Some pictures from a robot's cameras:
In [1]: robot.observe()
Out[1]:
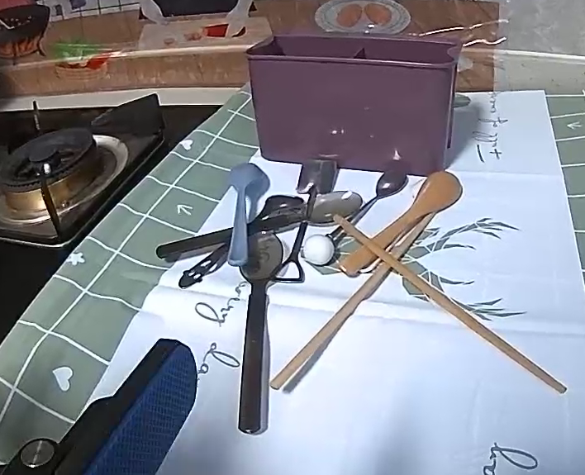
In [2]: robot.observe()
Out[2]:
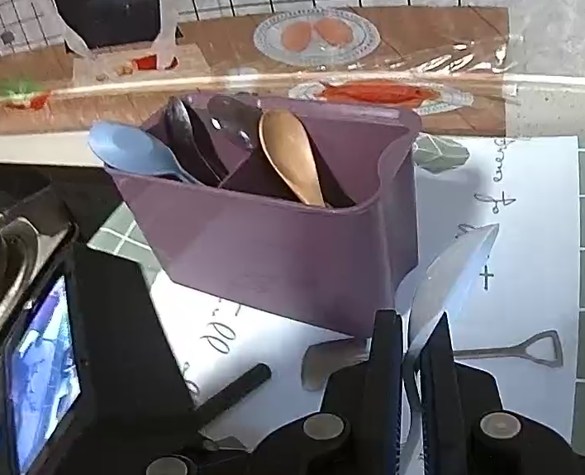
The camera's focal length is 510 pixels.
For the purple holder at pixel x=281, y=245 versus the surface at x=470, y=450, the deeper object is the purple holder at pixel x=281, y=245.
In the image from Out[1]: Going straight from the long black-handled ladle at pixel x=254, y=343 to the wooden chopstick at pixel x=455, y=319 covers 0.13 m.
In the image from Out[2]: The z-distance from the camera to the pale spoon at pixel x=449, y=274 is 0.13 m.
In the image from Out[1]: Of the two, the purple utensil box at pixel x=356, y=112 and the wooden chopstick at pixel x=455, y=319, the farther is the purple utensil box.
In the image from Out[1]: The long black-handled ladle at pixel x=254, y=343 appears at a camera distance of 0.31 m.
